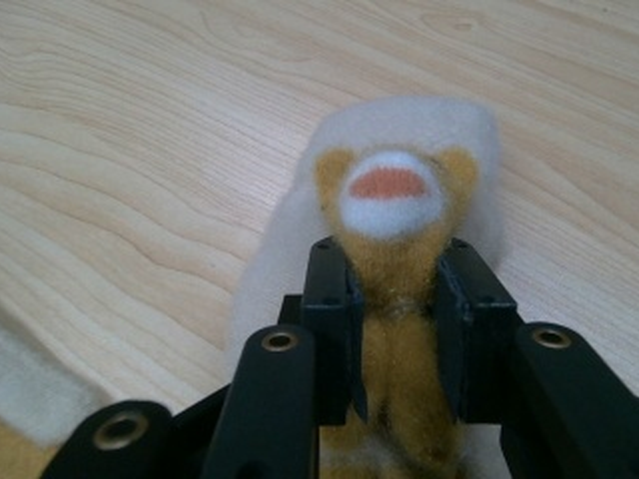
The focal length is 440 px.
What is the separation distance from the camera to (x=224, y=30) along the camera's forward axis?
0.798 ft

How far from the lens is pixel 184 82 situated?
0.23m

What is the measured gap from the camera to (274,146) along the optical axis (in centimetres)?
20.1

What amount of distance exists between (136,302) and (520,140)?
0.17 metres

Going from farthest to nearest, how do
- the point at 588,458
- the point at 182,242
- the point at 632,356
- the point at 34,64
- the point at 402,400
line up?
the point at 34,64 > the point at 182,242 > the point at 632,356 > the point at 402,400 > the point at 588,458

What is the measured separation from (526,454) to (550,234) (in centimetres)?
12.6

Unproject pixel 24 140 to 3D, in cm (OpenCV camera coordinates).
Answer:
(-14.1, -4.8, 21.9)

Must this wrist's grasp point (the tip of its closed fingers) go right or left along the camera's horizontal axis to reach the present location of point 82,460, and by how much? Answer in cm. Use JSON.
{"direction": "left", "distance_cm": 4.4}

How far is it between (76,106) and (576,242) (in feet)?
0.79

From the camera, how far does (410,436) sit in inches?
3.40

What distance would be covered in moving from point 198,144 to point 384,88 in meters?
0.09

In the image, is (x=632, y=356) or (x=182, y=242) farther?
(x=182, y=242)

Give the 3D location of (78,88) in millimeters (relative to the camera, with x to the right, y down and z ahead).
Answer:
(-124, -78, 232)

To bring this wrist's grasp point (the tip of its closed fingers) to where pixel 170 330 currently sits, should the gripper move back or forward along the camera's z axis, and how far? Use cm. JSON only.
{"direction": "forward", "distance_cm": 5.4}

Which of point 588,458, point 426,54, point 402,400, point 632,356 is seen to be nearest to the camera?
point 588,458

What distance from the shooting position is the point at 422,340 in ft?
0.30

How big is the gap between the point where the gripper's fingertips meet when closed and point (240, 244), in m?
0.08

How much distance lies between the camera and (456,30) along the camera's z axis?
0.23 m

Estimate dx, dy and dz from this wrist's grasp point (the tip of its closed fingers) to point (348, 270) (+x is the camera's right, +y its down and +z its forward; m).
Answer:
(-0.011, 0.000, -0.020)

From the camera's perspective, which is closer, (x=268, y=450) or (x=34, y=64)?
(x=268, y=450)

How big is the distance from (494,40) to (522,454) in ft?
0.71

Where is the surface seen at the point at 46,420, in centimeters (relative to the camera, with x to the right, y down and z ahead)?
(-9.0, 6.0, 15.0)

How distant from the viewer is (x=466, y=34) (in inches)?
8.81

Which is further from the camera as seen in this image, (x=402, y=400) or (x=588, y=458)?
(x=402, y=400)

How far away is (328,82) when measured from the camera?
0.712 feet

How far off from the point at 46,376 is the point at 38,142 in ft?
0.38

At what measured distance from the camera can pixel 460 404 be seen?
0.07 metres
